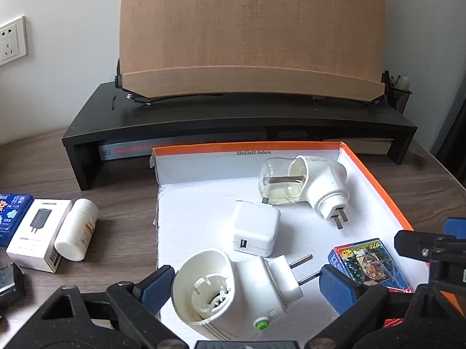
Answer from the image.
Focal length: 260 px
Given a maximum jaw aperture of 1.9 cm, is the white USB charger at pixel (254,232) too wide to be grasped between the jaws?
Answer:
Yes.
The black monitor riser at pixel (239,123) remains still. In the picture, must the white pill bottle at pixel (76,230) travel down or up to get to it?
Answer:
Up.
In camera terms, the target is the white USB charger at pixel (254,232): what left/right, up/down and forward/back move should the orange-rimmed box lid at pixel (384,195) make to get there? No need to be exact.
Answer:
Left 13 cm, down 3 cm, back 2 cm.
